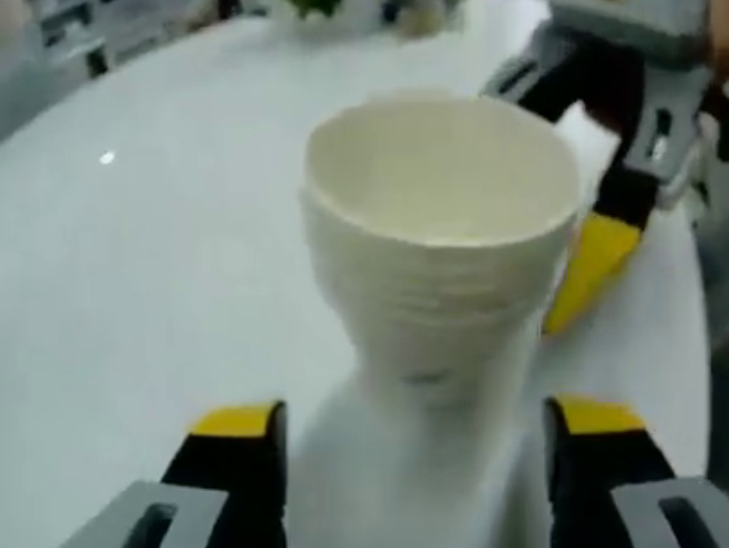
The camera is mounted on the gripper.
**Question:** I need the actual distance from the white table at (x=97, y=322) to the point at (x=632, y=112), not the on-screen one.
**Answer:** 12.5 inches

**Question:** Tell me if the white table at (x=97, y=322) is farther away than the point at (x=632, y=112). Yes or no?
**Answer:** yes

**Question:** distance camera the point at (x=279, y=268)
**Answer:** 8.9 inches

